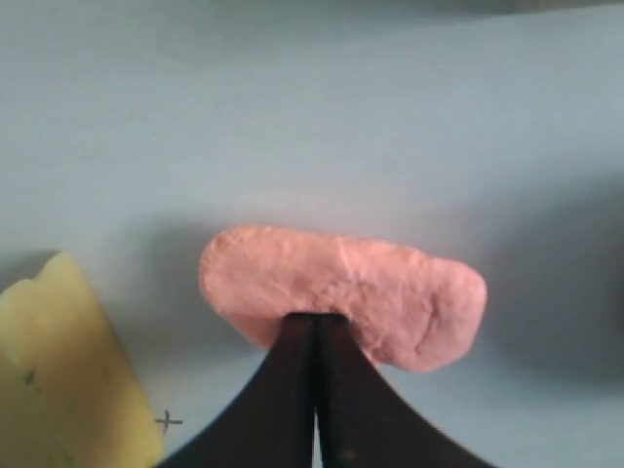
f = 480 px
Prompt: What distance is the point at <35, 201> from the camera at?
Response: 143 mm

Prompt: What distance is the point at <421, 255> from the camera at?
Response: 113 mm

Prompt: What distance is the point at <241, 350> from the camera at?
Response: 157 mm

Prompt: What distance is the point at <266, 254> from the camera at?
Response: 113 mm

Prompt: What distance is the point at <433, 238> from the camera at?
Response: 139 mm

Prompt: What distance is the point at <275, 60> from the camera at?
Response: 125 mm

